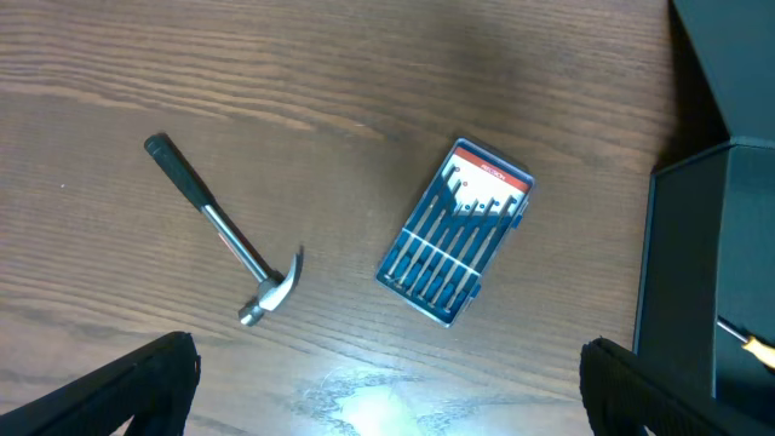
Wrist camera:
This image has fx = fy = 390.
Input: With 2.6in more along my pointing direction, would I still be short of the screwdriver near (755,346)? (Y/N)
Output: Y
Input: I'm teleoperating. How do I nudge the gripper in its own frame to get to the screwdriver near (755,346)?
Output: Move 25.6cm to the right, 12.9cm down and 13.6cm forward.
